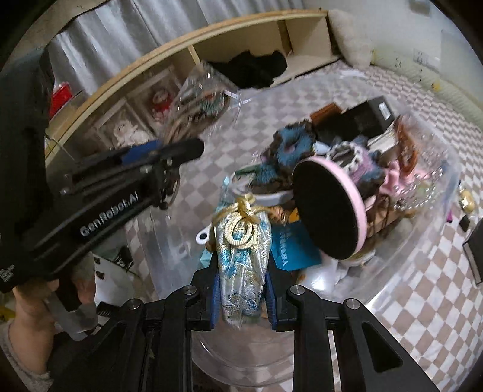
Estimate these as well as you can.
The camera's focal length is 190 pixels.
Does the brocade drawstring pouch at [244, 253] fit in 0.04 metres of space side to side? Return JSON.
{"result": true}
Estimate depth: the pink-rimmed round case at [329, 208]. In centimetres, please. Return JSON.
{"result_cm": 14.0}
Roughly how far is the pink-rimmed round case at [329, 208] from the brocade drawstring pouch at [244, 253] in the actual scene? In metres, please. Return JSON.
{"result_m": 0.083}
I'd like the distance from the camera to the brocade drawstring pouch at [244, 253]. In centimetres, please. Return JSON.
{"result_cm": 9.9}
